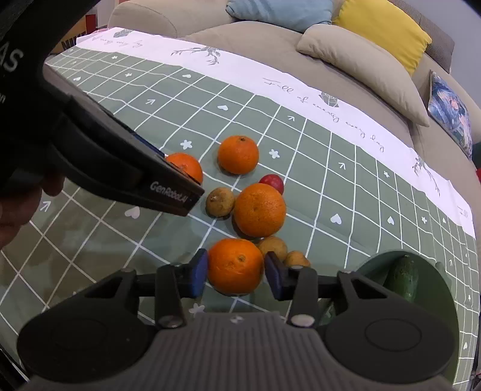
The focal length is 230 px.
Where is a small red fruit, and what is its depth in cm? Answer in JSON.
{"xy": [271, 178], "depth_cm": 21.9}
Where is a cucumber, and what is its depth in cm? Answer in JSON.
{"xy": [403, 276], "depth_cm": 12.9}
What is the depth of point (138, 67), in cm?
33.2
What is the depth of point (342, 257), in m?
0.218
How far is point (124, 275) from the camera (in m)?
0.082
